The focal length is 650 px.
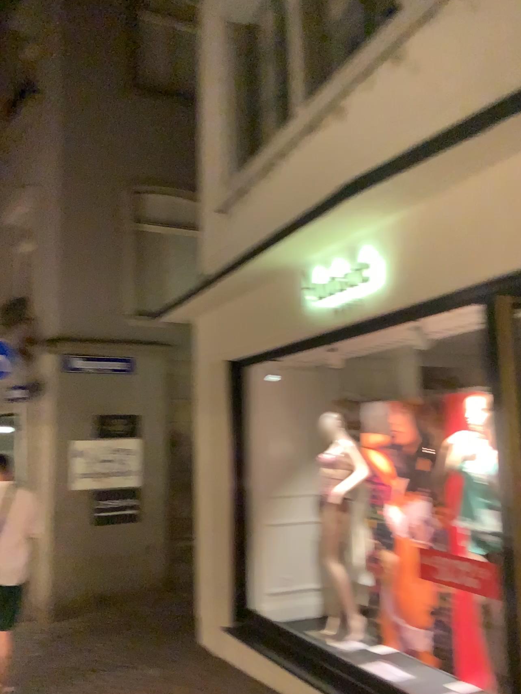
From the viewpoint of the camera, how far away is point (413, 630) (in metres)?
4.38

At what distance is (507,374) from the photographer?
2901 millimetres

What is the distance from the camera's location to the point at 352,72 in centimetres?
382

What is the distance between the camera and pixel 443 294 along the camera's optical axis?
125 inches

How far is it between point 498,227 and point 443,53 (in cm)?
96

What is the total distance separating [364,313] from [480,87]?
1.34 meters

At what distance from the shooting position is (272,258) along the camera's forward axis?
411 cm

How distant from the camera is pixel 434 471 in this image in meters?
4.11

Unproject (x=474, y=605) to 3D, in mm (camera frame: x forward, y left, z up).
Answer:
(3808, -1260, -1528)

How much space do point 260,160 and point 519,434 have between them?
9.88ft

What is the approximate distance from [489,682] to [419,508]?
3.91ft

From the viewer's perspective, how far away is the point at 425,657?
4369mm

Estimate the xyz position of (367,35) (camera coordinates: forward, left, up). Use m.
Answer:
(4.16, -0.68, 1.99)

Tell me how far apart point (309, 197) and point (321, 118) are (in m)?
0.50

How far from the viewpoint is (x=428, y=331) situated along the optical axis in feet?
11.5

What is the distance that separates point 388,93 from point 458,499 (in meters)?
2.25

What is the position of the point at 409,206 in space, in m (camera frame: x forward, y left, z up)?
(3.23, -0.74, 0.70)

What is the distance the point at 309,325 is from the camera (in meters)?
4.21
